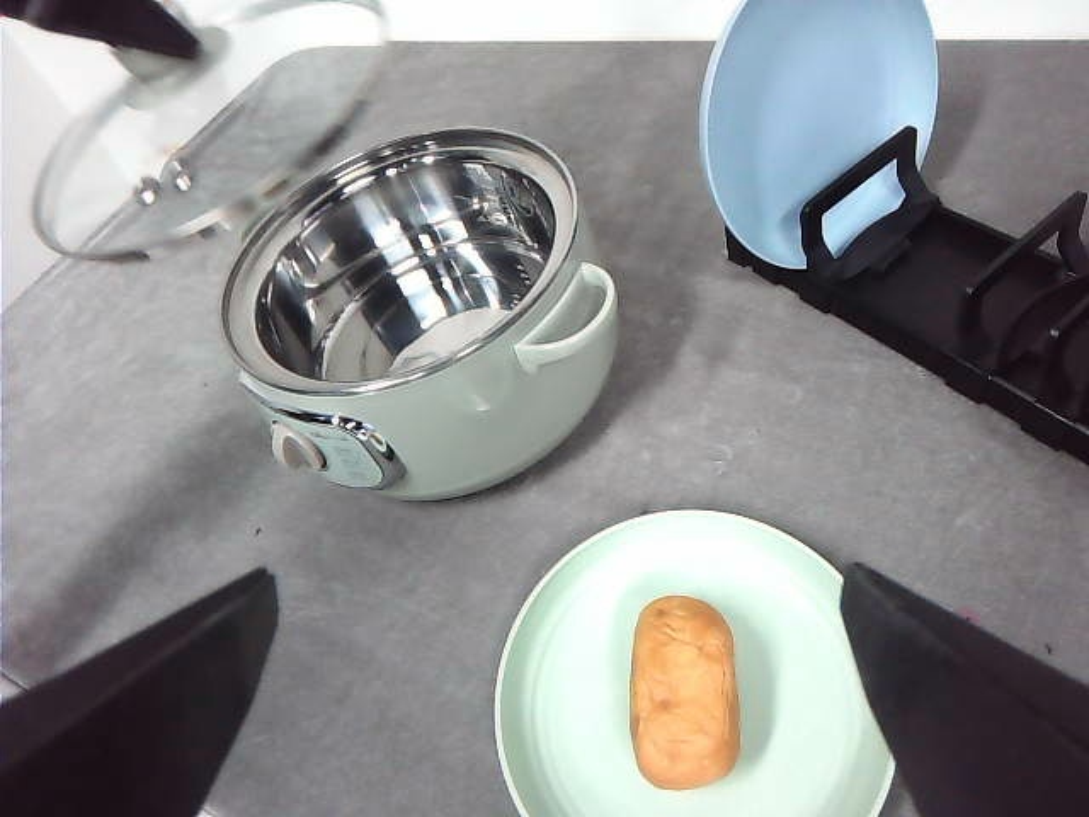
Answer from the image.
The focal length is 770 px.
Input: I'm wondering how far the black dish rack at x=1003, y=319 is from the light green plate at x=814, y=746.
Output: 293 mm
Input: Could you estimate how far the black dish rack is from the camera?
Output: 489 mm
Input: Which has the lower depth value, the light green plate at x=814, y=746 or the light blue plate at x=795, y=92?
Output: the light green plate
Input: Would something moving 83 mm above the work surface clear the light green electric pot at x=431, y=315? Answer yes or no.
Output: no
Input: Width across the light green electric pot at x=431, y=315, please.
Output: 220 mm
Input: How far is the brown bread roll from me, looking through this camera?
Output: 353 mm
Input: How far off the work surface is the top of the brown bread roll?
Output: 57 mm
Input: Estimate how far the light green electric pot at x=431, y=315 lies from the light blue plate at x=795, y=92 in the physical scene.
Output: 306 mm
